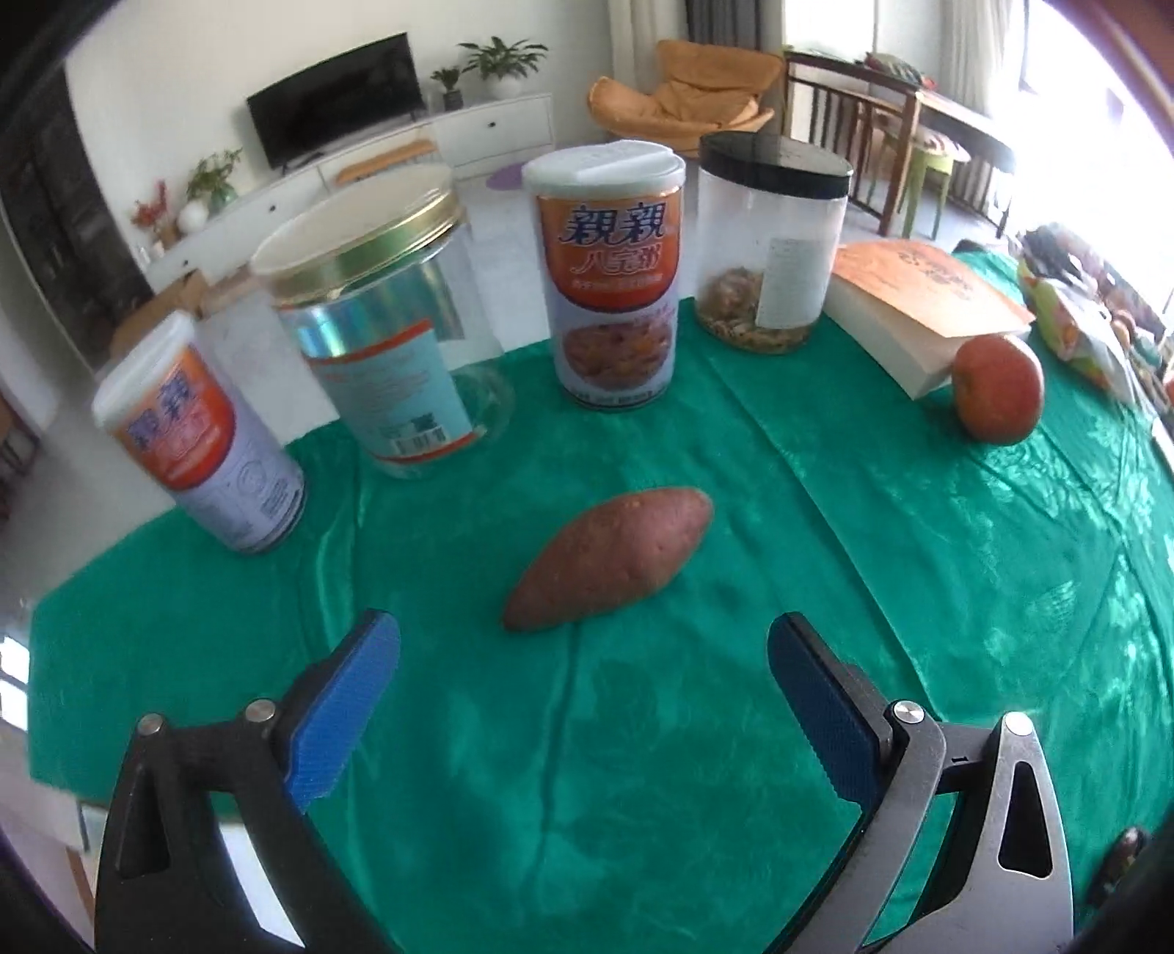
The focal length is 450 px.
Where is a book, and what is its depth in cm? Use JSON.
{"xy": [925, 309], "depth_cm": 21.2}
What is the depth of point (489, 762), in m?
0.142
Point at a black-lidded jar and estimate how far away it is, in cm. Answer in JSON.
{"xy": [767, 243], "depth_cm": 19.4}
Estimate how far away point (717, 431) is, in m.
0.218
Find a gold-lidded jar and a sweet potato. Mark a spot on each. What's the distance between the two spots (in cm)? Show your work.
Gold-lidded jar: at (382, 323), depth ≈ 14.6 cm
Sweet potato: at (610, 558), depth ≈ 15.1 cm
Difference in the image plane ≈ 11.6 cm
Depth difference = 15.1 − 14.6 = 0.5 cm
Straight-line distance = √(difference in the image plane² + depth difference²) = √(11.6² + 0.5²) = 11.6 cm
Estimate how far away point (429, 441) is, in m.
0.196
